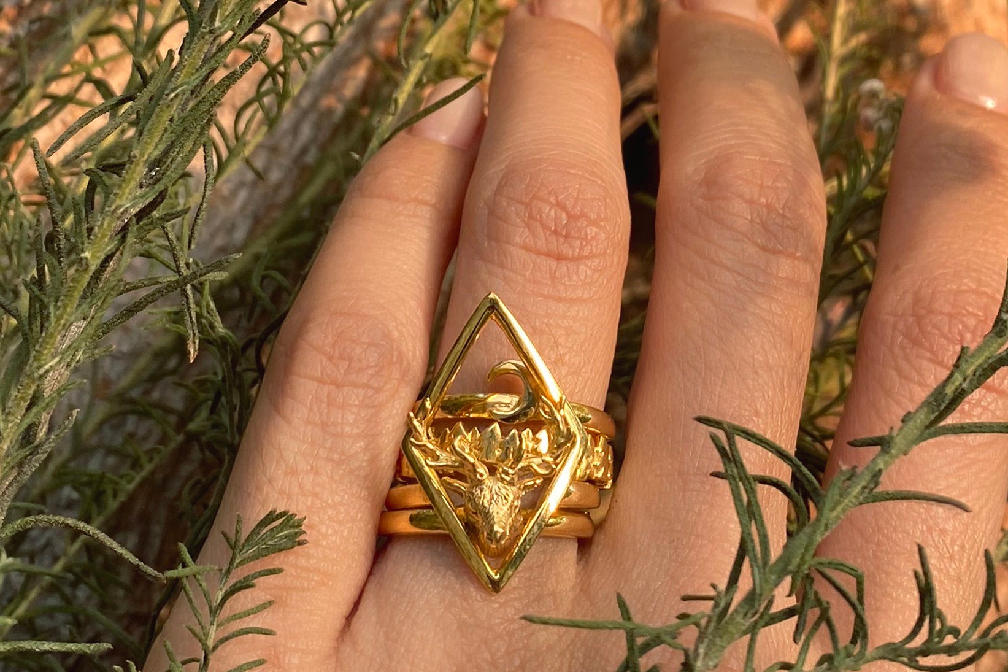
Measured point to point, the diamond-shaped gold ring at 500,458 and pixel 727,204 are 4 centimetres apart.
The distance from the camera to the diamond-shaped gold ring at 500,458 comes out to 19 centimetres.
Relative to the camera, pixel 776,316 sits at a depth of 21 centimetres.
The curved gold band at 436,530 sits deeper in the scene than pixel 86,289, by 4 centimetres.
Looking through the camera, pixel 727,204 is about 21 centimetres away.
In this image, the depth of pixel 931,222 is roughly 22 centimetres.
